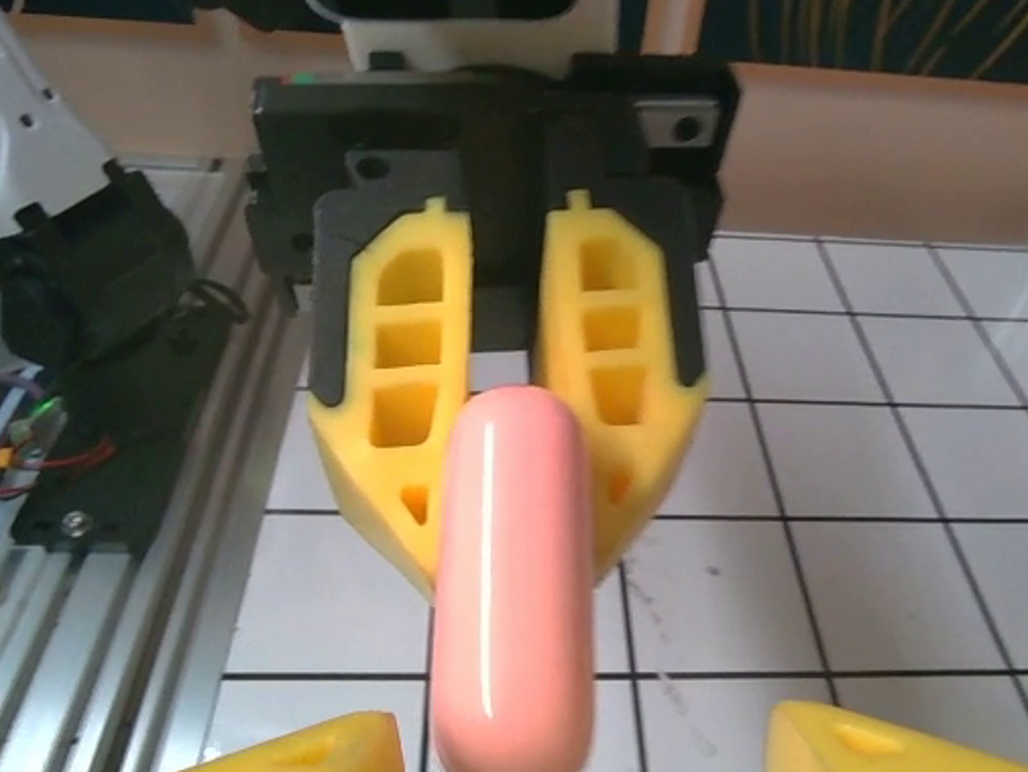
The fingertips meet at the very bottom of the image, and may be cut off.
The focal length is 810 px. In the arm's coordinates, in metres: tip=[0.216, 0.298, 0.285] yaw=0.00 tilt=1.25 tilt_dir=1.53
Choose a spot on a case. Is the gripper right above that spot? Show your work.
Case: pixel (507, 608)
Going straight down, the gripper lands at: (579, 756)
Gap right in the image ≈ -0.010 m
Gap up in the image ≈ 0.014 m
Image right, in the arm's axes = (cos(yaw), sin(yaw)) = (cos(0.00), sin(0.00)) = (1.000, 0.000)
Image up, in the arm's axes = (-sin(yaw), cos(yaw)) = (0.000, 1.000)
Move = gap right × image right + gap up × image up = -0.010 × (1.000, 0.000) + 0.014 × (0.000, 1.000) = (-0.010, 0.014) m
Goal = tip + move = (0.216, 0.298) + (-0.010, 0.014) = (0.206, 0.312) m
Distance to move = √((-0.010)² + 0.014²) = 0.017 m
Lined up (within 0.02 m)? 0.017 < 0.02, so yes
